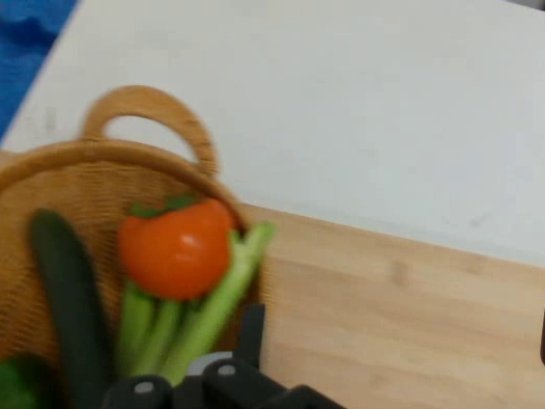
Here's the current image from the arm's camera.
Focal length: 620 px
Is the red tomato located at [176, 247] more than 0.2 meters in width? No.
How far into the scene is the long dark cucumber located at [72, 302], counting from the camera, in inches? Around 18.0 inches.
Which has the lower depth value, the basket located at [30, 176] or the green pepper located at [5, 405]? The green pepper, it seems.
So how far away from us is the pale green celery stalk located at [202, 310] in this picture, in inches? That's 18.4 inches.
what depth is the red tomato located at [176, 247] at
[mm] Maybe 438 millimeters.
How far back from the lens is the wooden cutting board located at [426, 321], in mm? The depth is 534 millimeters.
